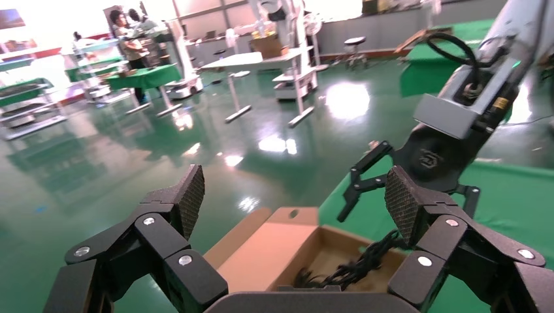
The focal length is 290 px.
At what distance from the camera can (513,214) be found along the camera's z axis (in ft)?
2.275

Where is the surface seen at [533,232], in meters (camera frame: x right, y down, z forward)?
(0.580, 0.165, 0.639)

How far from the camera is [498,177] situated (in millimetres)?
816

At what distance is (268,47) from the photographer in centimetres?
383.7

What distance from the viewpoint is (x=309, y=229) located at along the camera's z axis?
0.647 m

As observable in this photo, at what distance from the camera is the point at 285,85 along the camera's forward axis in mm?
5800

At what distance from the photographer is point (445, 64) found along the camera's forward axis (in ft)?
6.216

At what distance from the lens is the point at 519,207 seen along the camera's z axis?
70.7 cm

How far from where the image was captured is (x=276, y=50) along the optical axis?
385.0 centimetres

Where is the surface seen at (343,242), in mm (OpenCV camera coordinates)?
(147, 185, 637)

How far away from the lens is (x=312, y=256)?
2.118 feet
